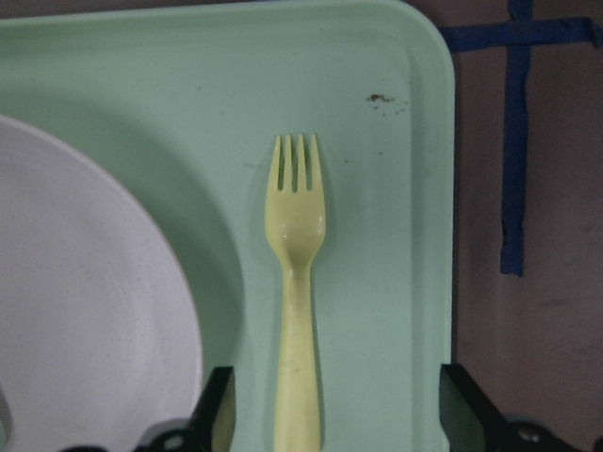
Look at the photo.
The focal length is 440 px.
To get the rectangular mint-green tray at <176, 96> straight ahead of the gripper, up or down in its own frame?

Up

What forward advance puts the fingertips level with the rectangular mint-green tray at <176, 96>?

3.2cm

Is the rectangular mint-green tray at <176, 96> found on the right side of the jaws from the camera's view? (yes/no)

No

